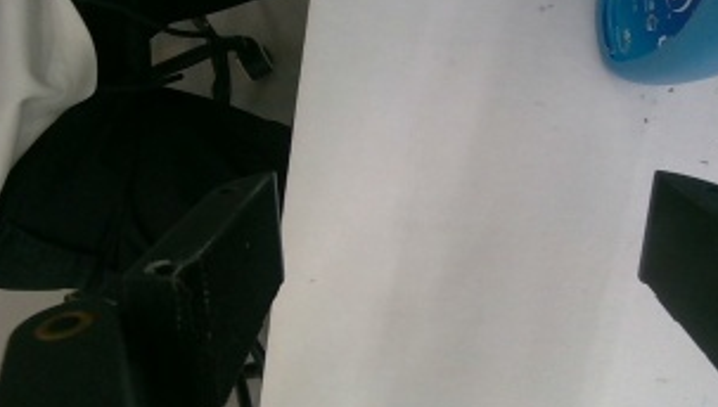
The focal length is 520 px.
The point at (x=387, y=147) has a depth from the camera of 27.2 centimetres.
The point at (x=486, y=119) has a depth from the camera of 26.7 centimetres.
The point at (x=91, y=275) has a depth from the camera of 39.0 centimetres.
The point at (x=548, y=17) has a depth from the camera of 25.8 centimetres.
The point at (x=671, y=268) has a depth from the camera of 8.8 centimetres.
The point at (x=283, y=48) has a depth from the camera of 92.0 centimetres.
